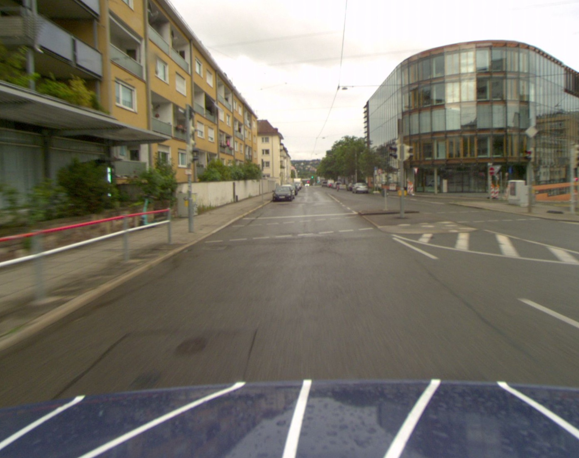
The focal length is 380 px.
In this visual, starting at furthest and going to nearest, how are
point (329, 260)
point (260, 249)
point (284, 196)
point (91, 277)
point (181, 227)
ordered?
point (284, 196)
point (181, 227)
point (260, 249)
point (329, 260)
point (91, 277)

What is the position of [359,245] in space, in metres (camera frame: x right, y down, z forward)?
(1.87, 0.42, 9.87)

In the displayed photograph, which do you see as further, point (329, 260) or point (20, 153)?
point (20, 153)

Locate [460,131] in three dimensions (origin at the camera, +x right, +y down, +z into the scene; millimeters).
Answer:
(19474, -10998, 41060)

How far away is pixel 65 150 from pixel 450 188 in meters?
40.7

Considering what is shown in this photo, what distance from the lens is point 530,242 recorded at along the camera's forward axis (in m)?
9.35

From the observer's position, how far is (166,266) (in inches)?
340

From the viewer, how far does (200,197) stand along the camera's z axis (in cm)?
2167

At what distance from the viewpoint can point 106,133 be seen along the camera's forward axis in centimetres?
1301

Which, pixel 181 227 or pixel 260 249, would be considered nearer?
pixel 260 249

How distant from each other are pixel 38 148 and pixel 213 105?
93.4 ft

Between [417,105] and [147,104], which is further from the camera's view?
[417,105]

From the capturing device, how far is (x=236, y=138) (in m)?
50.6

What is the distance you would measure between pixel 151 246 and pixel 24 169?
582cm

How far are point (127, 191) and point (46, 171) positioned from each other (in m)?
4.67

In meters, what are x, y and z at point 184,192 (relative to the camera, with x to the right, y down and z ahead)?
(-5.12, -1.85, 18.89)

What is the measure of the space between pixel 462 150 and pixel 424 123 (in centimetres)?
545

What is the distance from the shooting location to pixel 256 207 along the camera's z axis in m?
25.7

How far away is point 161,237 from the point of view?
12.6 metres

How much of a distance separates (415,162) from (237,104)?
25424mm

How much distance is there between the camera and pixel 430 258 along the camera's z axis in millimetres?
7946

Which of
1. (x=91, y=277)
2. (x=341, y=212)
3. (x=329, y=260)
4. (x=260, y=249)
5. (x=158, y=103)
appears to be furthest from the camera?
(x=158, y=103)

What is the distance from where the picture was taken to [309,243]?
35.2ft
